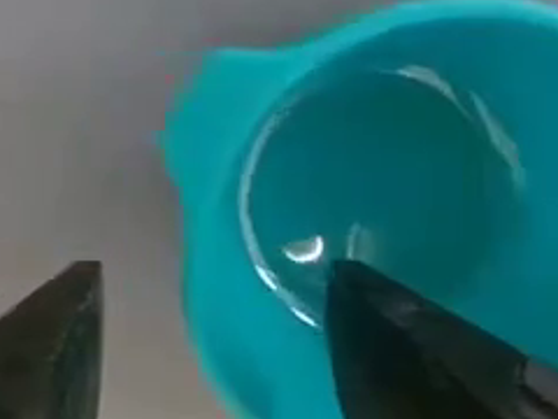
Which is nearest the camera out of the point at (482, 10) and the cyan measuring cup at (470, 224)?
the point at (482, 10)
What's the camera depth reading for the point at (496, 101) in cm?
13.6cm
Depth reading at the point at (552, 77) in cm?
12.1cm
depth from camera for the point at (533, 334)
Give it in cm.
13.5cm
is the point at (82, 413) behind the point at (503, 278) depth-wise
Answer yes or no.
no
how far is the cyan measuring cup at (470, 224) from the point at (482, 10) in real life
Give it in cm.
5.3cm
